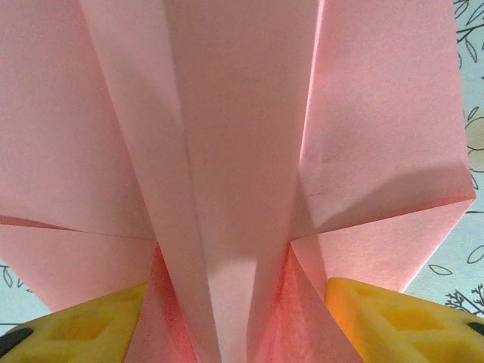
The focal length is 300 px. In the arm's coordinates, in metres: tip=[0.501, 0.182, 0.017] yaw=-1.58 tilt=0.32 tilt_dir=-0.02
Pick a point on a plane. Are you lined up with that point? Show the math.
Plane: pixel (242, 113)
Spot straight below the gripper: (247, 293)
Error right in the image ~ 0.000 m
Error up in the image ~ 0.054 m
Image right, in the arm's axes = (cos(yaw), sin(yaw)) = (cos(-1.58), sin(-1.58)) = (-0.009, -1.000)
Image up, in the arm's axes = (-sin(yaw), cos(yaw)) = (1.000, -0.009)
Move = error right * image right + error up * image up = 0.000 * (-0.009, -1.000) + 0.054 * (1.000, -0.009) = (0.054, 0.000) m
Target = tip + move = (0.501, 0.182) + (0.054, 0.000) = (0.555, 0.182) m
Length of the move = sqrt(0.054**2 + 0.000**2) = 0.054 m
Lined up (within 0.02 m)? 0.054 >= 0.02, so no
